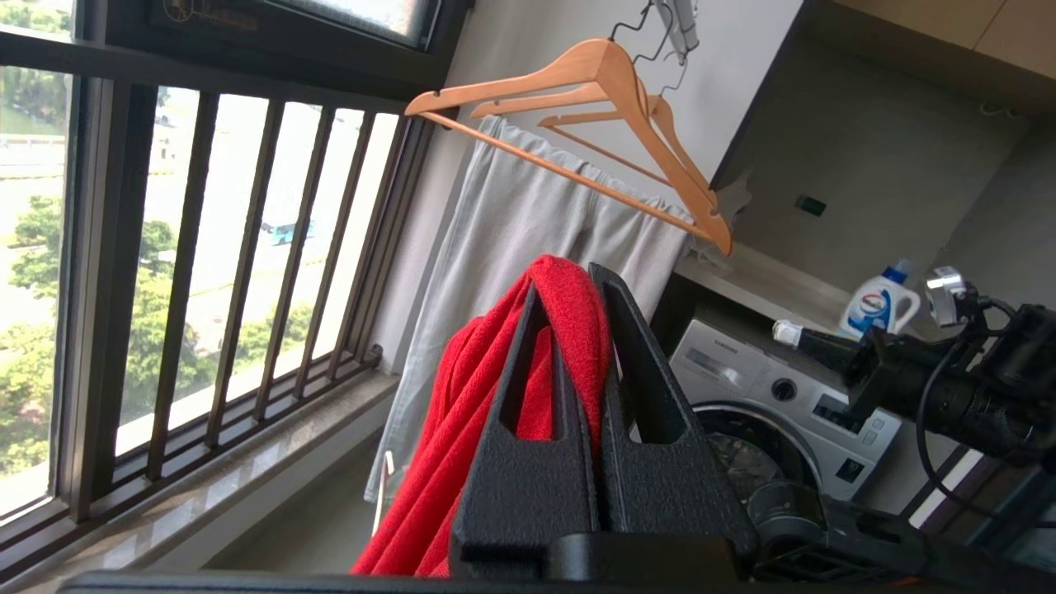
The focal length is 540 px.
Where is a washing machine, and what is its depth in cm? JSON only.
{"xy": [768, 401], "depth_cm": 144.5}
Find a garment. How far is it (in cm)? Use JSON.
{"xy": [530, 215], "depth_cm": 83.6}
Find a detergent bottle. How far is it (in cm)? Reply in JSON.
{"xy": [881, 294], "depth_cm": 143.4}
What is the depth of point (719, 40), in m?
1.138
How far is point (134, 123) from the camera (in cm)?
63.0
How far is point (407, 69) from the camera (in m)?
1.092
